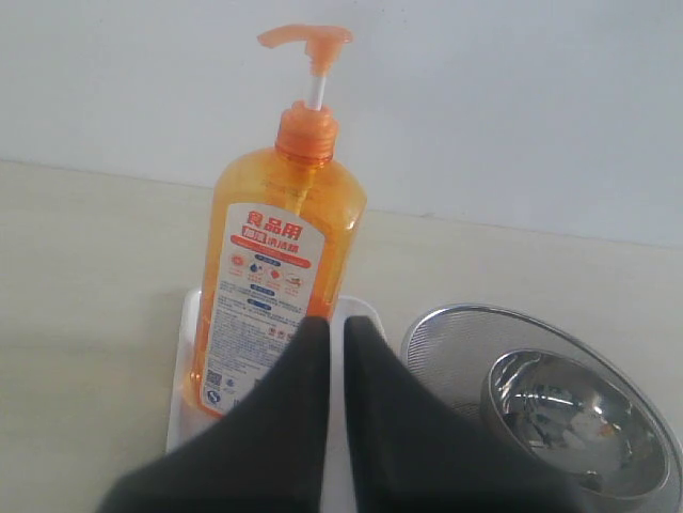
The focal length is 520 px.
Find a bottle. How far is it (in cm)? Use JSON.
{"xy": [288, 207], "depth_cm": 30.4}
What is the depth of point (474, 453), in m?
0.064
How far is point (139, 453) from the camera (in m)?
0.364
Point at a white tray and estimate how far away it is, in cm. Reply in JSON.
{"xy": [188, 421], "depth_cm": 39.5}
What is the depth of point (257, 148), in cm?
67.9
